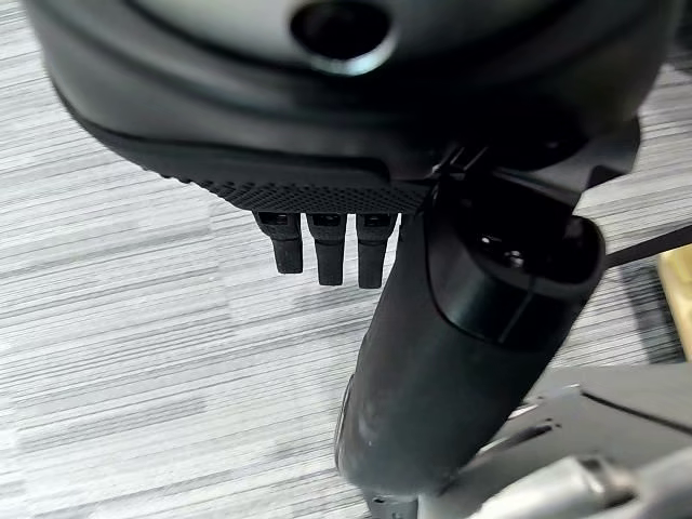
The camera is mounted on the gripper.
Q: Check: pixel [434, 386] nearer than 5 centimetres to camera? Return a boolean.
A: false
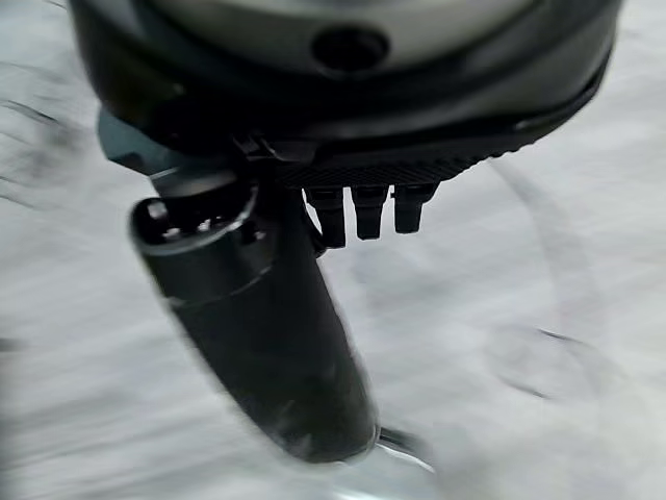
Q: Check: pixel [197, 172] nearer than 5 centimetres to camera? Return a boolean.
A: false
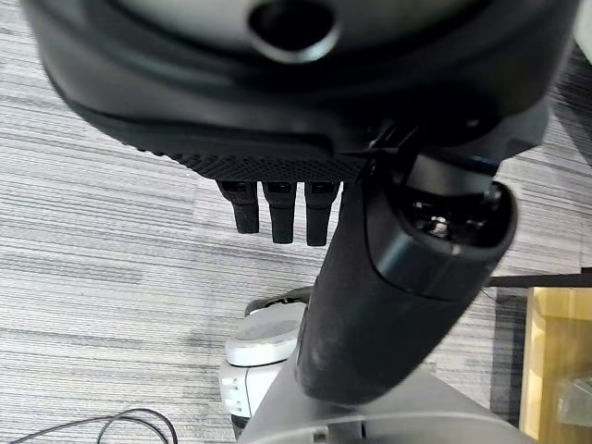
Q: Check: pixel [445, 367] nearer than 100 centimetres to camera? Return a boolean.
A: true
